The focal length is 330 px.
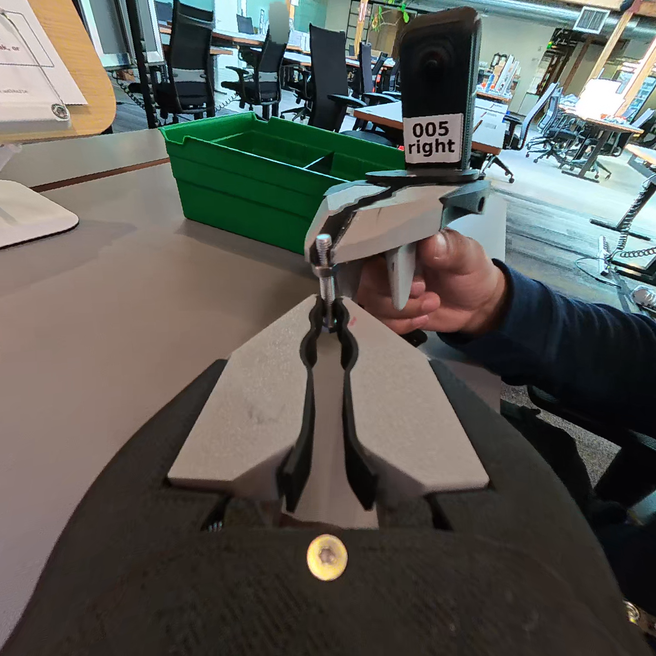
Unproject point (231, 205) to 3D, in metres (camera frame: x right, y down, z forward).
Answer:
(-0.116, -0.147, 0.394)

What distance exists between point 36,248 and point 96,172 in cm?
23.2

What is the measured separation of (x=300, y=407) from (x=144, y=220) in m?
0.423

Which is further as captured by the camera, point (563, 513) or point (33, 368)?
point (33, 368)

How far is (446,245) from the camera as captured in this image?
18.6 cm

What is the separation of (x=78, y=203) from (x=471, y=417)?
516 millimetres

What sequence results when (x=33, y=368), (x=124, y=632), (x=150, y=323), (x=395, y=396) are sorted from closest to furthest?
1. (x=124, y=632)
2. (x=395, y=396)
3. (x=33, y=368)
4. (x=150, y=323)

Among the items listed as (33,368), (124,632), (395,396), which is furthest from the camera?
(33,368)

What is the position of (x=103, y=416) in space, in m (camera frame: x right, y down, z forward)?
(-0.144, 0.056, 0.212)

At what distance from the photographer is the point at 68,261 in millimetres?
324

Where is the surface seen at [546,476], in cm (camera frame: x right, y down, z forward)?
(4.3, 2.9, 6.5)

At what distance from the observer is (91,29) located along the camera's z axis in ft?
2.185

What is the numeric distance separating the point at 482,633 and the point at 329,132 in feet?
1.847

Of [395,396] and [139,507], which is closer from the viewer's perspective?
[139,507]

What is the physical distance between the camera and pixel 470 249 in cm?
20.6

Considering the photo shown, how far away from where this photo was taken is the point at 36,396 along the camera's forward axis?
21.5 centimetres

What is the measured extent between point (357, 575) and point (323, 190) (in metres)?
0.343

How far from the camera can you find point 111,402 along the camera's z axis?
0.220m

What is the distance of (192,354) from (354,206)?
179 millimetres

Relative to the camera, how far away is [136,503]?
61 mm

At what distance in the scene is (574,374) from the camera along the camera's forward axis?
29.1 centimetres

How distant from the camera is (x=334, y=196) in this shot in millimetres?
175
